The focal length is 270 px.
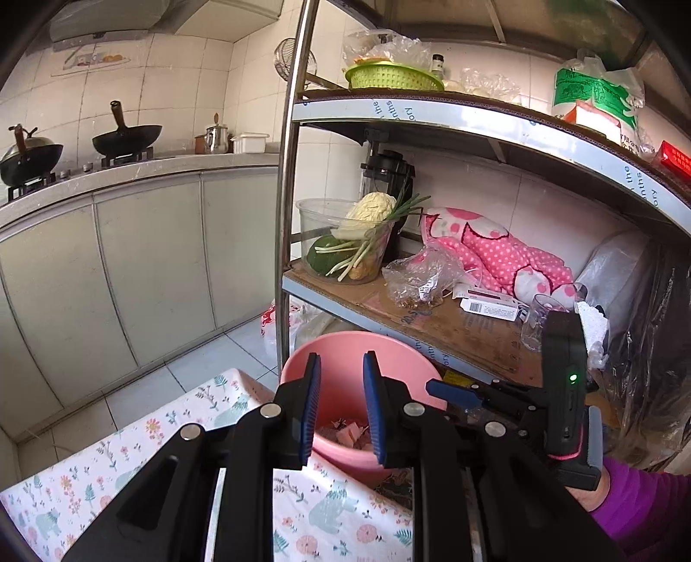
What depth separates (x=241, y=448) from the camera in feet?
0.199

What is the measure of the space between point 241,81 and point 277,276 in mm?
1216

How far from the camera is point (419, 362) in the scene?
15.69 inches

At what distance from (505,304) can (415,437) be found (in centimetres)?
53.4

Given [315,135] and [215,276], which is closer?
[315,135]

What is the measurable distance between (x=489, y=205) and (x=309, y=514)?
783mm

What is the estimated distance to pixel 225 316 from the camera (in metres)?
1.102

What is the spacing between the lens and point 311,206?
57.6 cm

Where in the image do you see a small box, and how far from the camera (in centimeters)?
[488, 304], 50.2 centimeters

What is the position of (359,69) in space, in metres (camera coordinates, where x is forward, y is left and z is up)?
(0.383, -0.032, 0.438)

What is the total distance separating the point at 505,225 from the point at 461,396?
0.610 m

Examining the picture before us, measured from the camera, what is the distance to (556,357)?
4.27 inches

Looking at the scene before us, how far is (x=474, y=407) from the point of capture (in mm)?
210

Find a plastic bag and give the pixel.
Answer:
(419, 276)

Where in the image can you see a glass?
(537, 321)

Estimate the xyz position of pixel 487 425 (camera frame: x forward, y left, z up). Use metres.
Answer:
(0.067, -0.045, -0.041)

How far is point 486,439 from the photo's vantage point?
0.062m

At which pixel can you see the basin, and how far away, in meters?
(346, 359), 0.442 meters

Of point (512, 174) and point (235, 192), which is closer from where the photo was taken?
point (512, 174)

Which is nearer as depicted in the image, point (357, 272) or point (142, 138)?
point (357, 272)

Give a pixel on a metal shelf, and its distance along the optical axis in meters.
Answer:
(436, 313), 0.503 meters

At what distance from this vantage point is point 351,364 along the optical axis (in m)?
0.449
